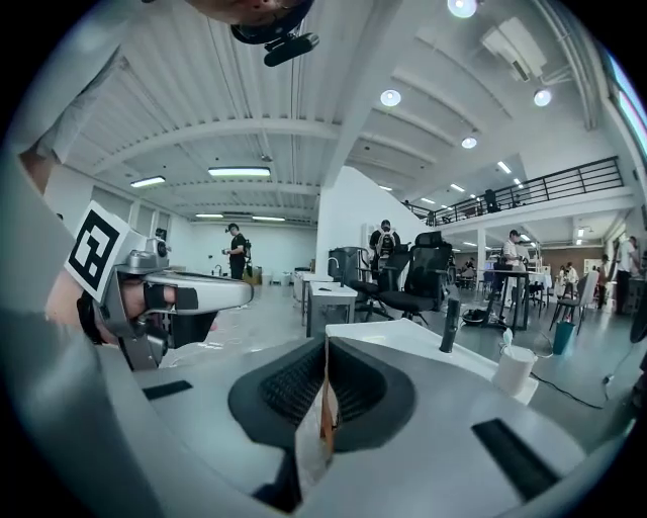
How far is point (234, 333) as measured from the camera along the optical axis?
185.4cm

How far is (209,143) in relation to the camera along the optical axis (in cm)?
181.6

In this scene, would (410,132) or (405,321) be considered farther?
(410,132)

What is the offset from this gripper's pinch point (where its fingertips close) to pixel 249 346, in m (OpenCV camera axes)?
(-0.964, 1.031, 1.506)

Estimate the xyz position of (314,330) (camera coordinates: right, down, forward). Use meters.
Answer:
(-0.119, 0.677, 1.365)

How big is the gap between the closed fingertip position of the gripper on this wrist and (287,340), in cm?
216.5

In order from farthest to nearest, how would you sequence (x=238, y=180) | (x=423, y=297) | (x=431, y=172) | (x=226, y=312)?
(x=431, y=172), (x=238, y=180), (x=226, y=312), (x=423, y=297)

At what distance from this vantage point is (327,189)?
328.7 cm

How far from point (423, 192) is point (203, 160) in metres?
9.361

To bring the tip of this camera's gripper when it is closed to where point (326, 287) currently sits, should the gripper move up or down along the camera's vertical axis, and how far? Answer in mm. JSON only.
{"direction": "down", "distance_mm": 273}

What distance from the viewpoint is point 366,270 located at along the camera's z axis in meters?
2.315

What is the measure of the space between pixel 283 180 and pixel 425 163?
768.2 centimetres

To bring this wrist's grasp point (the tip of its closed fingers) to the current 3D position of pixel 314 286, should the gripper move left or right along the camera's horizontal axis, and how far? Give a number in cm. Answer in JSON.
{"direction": "left", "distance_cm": 13.8}

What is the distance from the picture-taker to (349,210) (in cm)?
417.9

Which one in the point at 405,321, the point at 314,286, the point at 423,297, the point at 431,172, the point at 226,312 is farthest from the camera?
the point at 431,172

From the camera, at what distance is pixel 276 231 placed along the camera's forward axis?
533.9cm

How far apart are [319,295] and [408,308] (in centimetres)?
79.4

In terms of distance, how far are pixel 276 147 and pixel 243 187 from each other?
1715 millimetres

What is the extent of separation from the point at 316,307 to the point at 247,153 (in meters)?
2.906

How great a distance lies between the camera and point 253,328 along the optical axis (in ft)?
6.968

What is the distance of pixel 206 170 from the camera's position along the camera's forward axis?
2.591 m

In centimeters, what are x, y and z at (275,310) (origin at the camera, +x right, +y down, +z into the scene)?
(-112.7, 110.4, 310.7)

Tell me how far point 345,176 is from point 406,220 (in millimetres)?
2448

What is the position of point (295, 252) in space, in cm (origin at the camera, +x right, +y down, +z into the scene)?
(-117.3, -25.2, 552.9)

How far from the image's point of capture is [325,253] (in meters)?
3.380

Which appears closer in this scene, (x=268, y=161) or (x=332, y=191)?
(x=268, y=161)

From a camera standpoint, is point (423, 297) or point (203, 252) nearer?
point (423, 297)
